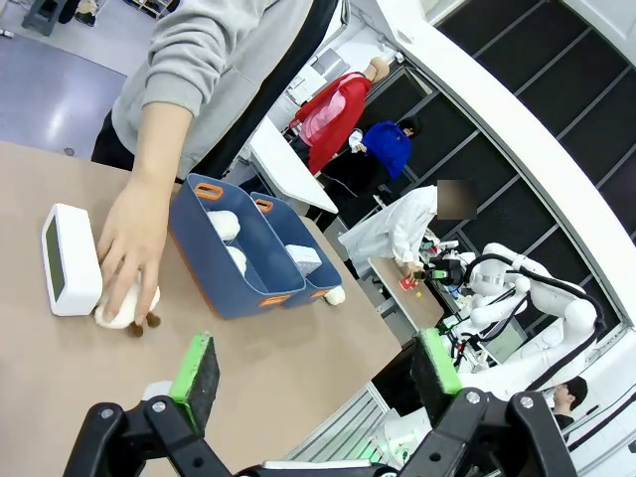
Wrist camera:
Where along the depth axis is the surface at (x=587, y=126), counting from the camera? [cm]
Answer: 317 cm
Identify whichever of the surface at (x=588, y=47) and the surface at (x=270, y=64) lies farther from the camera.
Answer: The surface at (x=588, y=47)
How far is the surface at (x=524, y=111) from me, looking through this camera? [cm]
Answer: 355 cm
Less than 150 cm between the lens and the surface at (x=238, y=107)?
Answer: Yes
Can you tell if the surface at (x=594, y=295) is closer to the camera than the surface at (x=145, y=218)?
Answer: No
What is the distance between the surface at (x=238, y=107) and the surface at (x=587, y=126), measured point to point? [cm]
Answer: 421 cm
